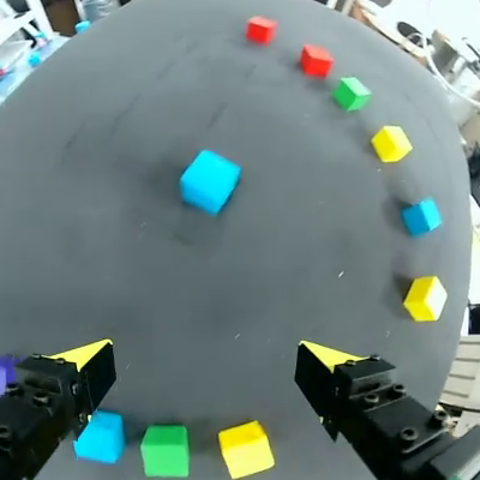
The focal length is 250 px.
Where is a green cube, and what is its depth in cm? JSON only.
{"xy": [165, 442], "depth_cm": 13.4}
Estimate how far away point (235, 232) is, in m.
0.19
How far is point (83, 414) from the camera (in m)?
0.07
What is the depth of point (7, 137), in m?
0.21
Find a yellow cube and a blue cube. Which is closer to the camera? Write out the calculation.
Yellow cube: pixel (245, 445), depth ≈ 13.0 cm
Blue cube: pixel (210, 178), depth ≈ 16.9 cm
Comparison: 13.0 < 16.9
Closer to the camera: yellow cube
